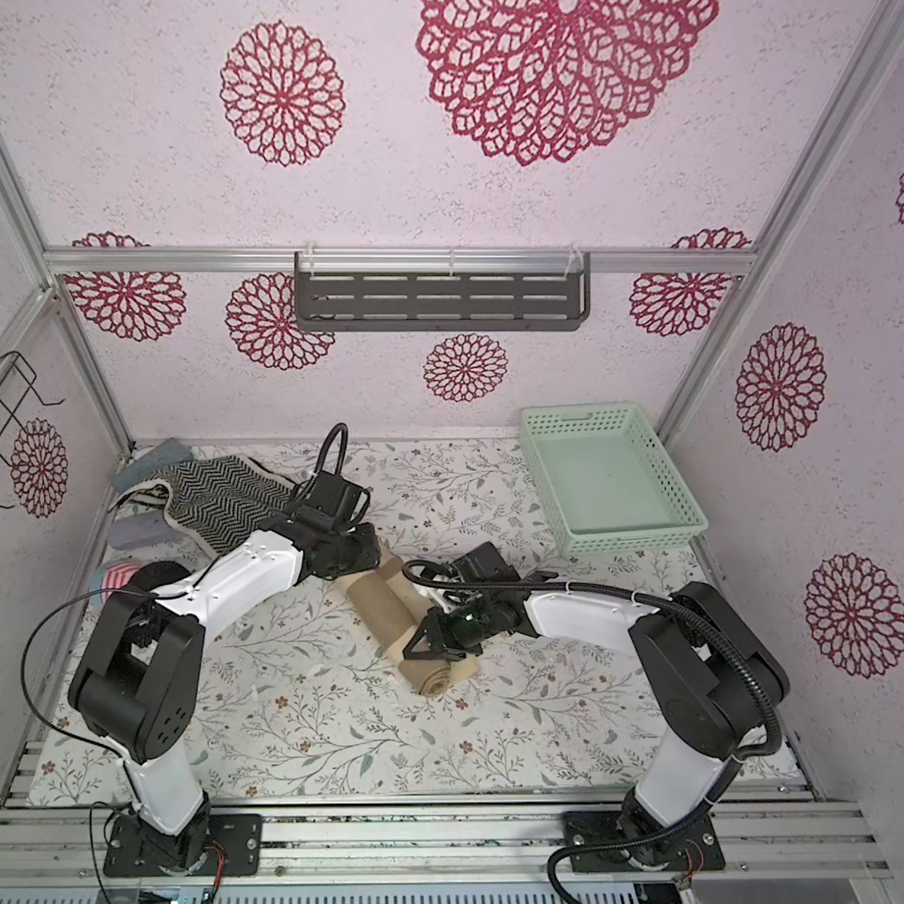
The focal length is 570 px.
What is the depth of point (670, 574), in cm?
102.6
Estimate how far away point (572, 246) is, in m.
0.94
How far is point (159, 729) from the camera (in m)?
0.48
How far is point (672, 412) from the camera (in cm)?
119.9
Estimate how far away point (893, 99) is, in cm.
73.2
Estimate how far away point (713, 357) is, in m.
1.08
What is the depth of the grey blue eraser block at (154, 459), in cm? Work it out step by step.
Physical span ≈ 14.6 cm
Edge pixels: (121, 474), (188, 444)
Span in the image = sqrt((188 - 121)^2 + (474 - 444)^2) = 73 px
Depth = focal length * physical span / span in the image = 570 * 14.6 / 73 = 114.0 cm
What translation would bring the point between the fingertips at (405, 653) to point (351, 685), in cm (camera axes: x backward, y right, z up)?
-1.2, -8.5, -5.5
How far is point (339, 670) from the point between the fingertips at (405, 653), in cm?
11.5
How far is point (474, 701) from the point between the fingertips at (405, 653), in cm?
13.1
